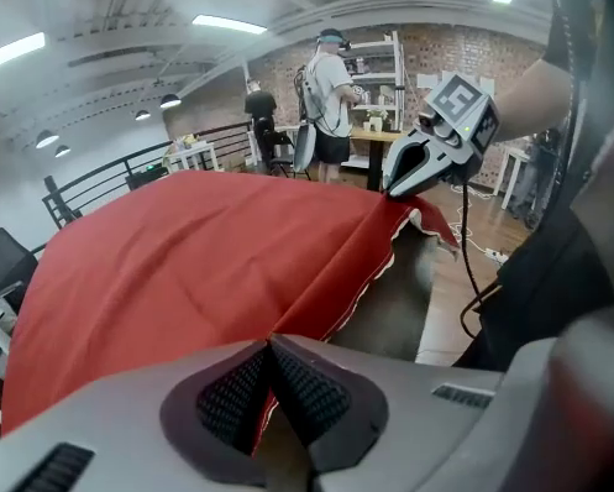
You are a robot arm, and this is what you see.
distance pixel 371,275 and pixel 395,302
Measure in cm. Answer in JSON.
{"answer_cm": 4.7}

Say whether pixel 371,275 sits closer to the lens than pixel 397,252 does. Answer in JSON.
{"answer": true}

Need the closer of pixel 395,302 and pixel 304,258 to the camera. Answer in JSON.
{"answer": "pixel 395,302"}

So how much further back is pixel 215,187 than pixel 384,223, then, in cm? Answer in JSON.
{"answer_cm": 27.0}

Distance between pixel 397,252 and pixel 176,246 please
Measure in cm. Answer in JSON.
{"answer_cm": 40.2}

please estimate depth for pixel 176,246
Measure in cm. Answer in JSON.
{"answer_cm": 31.0}

